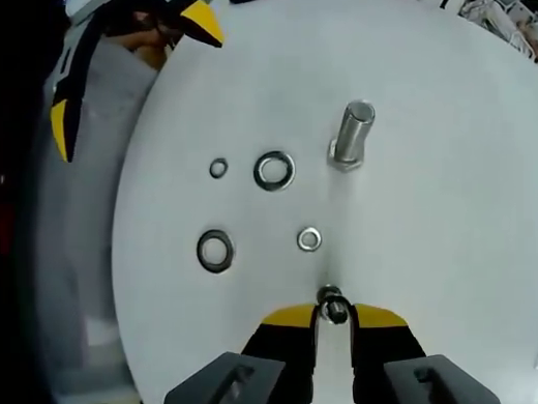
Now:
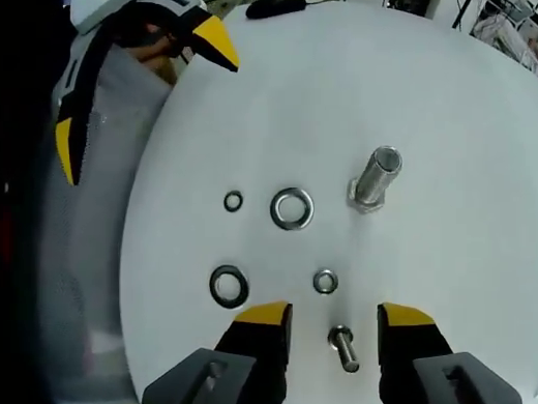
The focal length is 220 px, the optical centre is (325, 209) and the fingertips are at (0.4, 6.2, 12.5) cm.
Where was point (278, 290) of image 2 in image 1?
[264, 252]
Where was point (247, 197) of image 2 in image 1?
[232, 163]
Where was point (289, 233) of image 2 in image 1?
[272, 194]
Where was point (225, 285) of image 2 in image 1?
[211, 249]
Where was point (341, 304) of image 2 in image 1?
[326, 261]
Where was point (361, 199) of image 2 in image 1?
[341, 157]
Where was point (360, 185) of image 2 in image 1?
[339, 144]
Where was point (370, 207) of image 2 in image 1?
[350, 165]
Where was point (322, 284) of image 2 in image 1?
[306, 242]
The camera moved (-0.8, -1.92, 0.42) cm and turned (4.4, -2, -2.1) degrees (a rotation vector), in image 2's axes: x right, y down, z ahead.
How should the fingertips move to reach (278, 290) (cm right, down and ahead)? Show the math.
Match in image 1: (264, 252)
Lens distortion: too large to triangulate
Depth ≈ 15.9 cm
Right of the camera ≈ -3.6 cm
Down from the camera ≈ 6.3 cm
From the fingertips = (right, down, depth) - fingertips = (-3.6, 6.3, 15.9) - (0.4, 6.2, 12.5) = (-4.0, 0.1, 3.4) cm
Would closing now pinch that exact spot? no
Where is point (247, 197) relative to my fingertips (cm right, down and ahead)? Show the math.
Match in image 1: (232, 163)
Lens distortion: too large to triangulate
Depth ≈ 17.7 cm
Right of the camera ≈ -6.5 cm
Down from the camera ≈ -1.0 cm
From the fingertips = (right, down, depth) - fingertips = (-6.5, -1.0, 17.7) - (0.4, 6.2, 12.5) = (-6.9, -7.2, 5.2) cm
Would closing now pinch that exact spot? no
